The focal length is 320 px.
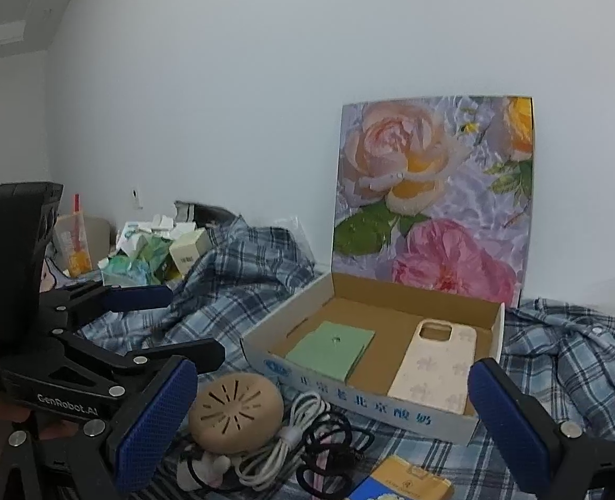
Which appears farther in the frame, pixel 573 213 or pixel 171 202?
pixel 171 202

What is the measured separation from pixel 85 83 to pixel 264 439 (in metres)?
1.729

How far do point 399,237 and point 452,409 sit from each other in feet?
0.861

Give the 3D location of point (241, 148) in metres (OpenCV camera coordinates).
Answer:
(-0.142, -0.216, 0.653)

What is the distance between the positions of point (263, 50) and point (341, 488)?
680mm

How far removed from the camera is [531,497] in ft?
0.431

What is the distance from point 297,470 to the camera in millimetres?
181

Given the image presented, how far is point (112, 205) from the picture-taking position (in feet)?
3.792

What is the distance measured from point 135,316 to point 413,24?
0.586 metres

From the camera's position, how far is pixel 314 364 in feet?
1.011

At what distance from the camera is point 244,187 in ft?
2.224

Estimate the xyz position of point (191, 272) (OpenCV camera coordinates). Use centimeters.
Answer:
(-18.4, 3.3, 48.8)

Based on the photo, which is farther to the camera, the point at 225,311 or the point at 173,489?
the point at 225,311

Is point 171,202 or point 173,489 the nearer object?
point 173,489

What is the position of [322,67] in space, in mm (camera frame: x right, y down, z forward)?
(21, -313, 492)

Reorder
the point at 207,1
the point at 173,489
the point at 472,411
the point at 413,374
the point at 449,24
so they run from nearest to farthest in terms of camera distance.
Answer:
1. the point at 173,489
2. the point at 472,411
3. the point at 413,374
4. the point at 449,24
5. the point at 207,1

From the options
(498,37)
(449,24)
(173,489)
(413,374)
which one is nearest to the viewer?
(173,489)

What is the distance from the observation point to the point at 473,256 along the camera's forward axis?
374 mm

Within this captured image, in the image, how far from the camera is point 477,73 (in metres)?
0.355

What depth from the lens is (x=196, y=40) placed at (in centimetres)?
65.0

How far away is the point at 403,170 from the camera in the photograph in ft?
1.408

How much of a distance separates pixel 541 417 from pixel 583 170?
1.379ft

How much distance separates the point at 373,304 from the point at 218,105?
1.797ft
